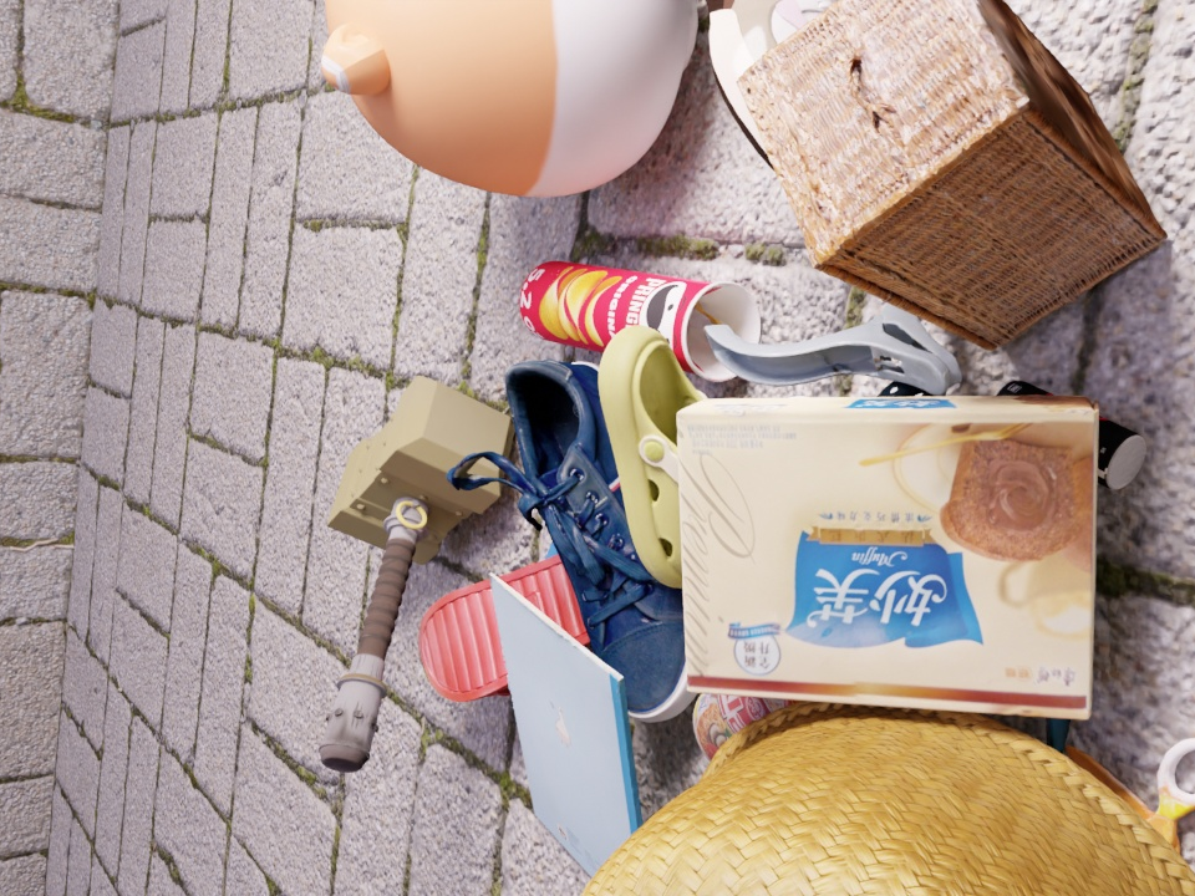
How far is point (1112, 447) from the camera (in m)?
0.59
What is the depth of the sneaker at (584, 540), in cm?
84.0
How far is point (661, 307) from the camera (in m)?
0.84
